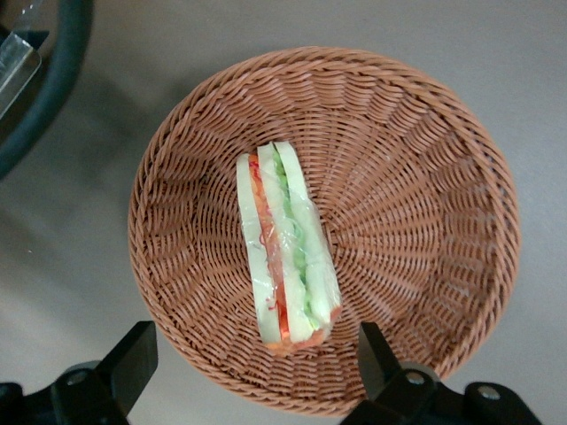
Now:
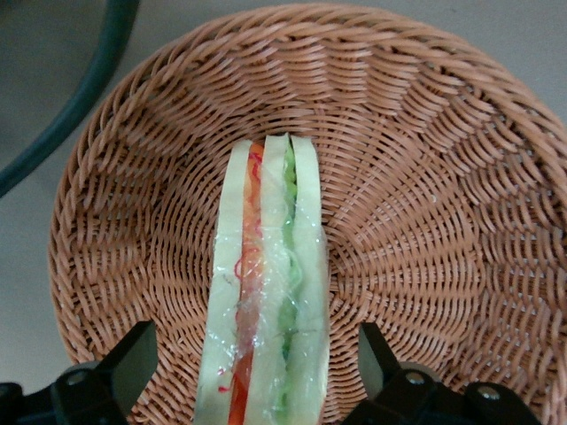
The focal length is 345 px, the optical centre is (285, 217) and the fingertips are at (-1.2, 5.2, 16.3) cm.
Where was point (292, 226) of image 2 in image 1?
[289, 203]
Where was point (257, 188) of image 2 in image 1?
[260, 185]
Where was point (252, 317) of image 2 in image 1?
[277, 264]
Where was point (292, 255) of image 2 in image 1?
[294, 221]
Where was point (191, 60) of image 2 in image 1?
[195, 113]
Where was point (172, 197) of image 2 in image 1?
[203, 208]
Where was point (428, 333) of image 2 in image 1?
[412, 255]
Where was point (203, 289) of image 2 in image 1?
[243, 268]
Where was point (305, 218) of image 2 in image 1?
[296, 195]
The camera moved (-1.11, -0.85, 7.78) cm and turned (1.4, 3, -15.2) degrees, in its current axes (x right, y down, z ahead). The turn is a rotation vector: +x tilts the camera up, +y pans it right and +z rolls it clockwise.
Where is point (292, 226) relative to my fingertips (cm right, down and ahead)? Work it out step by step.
Same point in image 1: (289, 203)
Lens distortion: small
With the camera's turn undone = (289, 203) rotated by (-1.4, -3, 15.2) degrees = (274, 210)
Parallax in x = 274 - 292 = -18 px
Pixels from centre = 274 - 285 = -11 px
Depth = (focal length * move right - pixels from centre * move ahead) / parallax = (345 * (-1.11) - (-11) * 7.78) / (-18) = (-382.95 - (-85.58)) / (-18) = -297.37 / (-18) = 16.5 cm
Right of the camera = (x - centre x) * depth / focal length = (292 - 285) * 16.5 / 345 = 0.3 cm
Down from the camera = (y - centre y) * depth / focal length = (226 - 217) * 16.5 / 345 = 0.4 cm
From the fingertips = (right, down, depth) - fingertips = (0.3, 0.4, 16.5) - (-1.2, 5.2, 16.3) = (1.5, -4.8, 0.2) cm
Is that point where the fingertips would close? no
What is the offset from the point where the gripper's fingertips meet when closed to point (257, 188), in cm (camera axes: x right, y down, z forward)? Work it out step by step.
Same point in image 1: (260, 185)
Lens distortion: small
With the camera's turn undone = (260, 185) rotated by (-1.4, -3, 15.2) degrees = (250, 185)
Parallax in x = 250 - 257 = -7 px, too small to triangulate
Estimated depth ≈ 17.1 cm
Right of the camera = (x - centre x) * depth / focal length = (257 - 285) * 17.1 / 345 = -1.4 cm
Down from the camera = (y - centre y) * depth / focal length = (188 - 217) * 17.1 / 345 = -1.4 cm
From the fingertips = (right, down, depth) - fingertips = (-1.4, -1.4, 17.1) - (-1.2, 5.2, 16.3) = (-0.2, -6.6, 0.8) cm
Is that point where the fingertips would close? no
